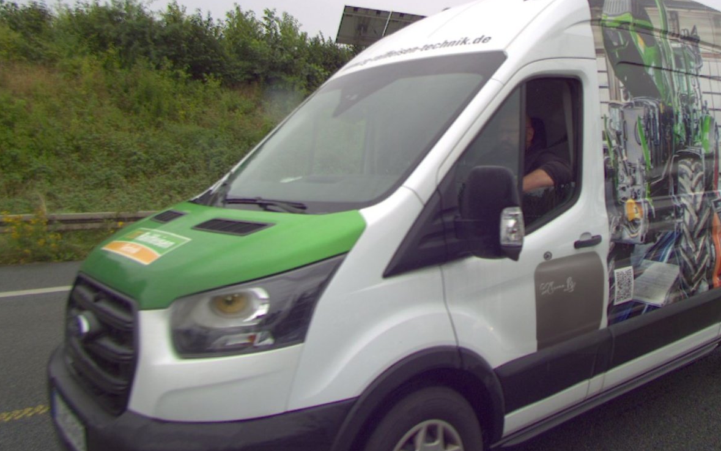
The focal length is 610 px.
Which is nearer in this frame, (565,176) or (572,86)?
(565,176)

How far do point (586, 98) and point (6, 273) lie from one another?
9.11 metres

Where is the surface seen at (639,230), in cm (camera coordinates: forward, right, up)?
(322, 153, -3)

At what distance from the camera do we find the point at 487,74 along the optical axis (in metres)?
2.87

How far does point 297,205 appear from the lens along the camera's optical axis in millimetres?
2860

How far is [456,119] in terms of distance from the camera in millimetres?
2525

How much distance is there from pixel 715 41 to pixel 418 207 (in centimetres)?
292

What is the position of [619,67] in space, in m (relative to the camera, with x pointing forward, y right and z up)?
(3.12, 1.40, 0.82)

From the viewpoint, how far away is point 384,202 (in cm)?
251

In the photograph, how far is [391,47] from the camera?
3979 mm

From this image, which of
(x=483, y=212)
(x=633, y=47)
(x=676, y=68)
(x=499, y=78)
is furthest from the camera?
(x=676, y=68)

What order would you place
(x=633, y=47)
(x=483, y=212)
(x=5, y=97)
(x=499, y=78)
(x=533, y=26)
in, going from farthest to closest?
(x=5, y=97) > (x=633, y=47) > (x=533, y=26) > (x=499, y=78) > (x=483, y=212)

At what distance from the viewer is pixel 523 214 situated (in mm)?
2563

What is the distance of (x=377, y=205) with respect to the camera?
8.25 feet

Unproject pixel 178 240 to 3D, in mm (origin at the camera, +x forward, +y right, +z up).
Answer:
(2704, -776, -56)

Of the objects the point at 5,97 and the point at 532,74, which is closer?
the point at 532,74

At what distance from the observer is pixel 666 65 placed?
3411 millimetres

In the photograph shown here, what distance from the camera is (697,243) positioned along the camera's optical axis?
3.65 metres

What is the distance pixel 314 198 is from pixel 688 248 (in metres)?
2.29

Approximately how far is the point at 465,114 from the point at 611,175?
1061 mm

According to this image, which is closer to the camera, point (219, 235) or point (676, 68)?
point (219, 235)

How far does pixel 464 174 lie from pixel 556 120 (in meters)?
1.21

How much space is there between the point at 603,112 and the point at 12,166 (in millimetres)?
15420
